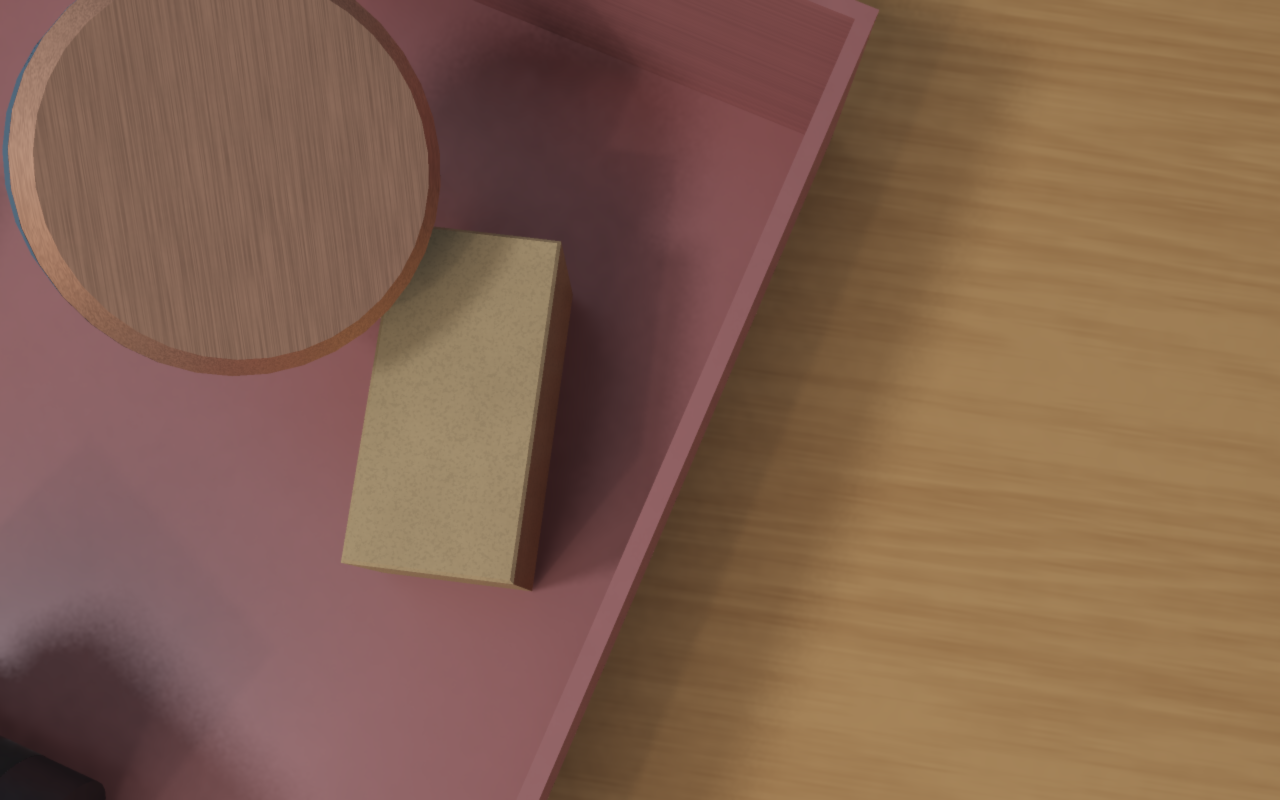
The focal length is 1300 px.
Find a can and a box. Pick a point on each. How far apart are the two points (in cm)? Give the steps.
Can: at (223, 175), depth ≈ 26.0 cm
Box: at (463, 413), depth ≈ 30.0 cm
Gap across the image ≈ 6.4 cm
Depth gap = 30.0 - 26.0 = 4.0 cm
Total distance = √(gap across the image² + depth gap²) = √(6.4² + 4.0²) = 7.5 cm
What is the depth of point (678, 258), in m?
0.358
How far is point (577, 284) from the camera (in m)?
0.357
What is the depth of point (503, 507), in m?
0.296
